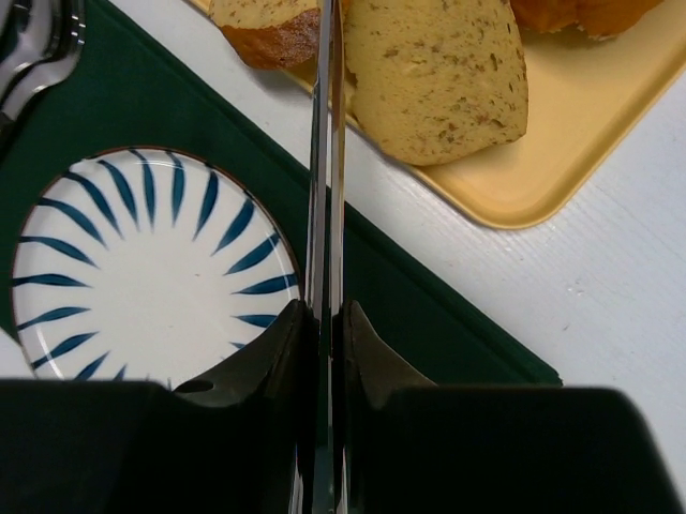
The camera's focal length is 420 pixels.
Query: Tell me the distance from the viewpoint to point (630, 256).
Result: 234 mm.
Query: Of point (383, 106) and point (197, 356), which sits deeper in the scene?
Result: Point (197, 356).
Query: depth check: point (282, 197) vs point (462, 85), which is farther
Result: Point (282, 197).
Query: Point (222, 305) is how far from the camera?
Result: 266 mm.
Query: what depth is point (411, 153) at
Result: 221 mm.
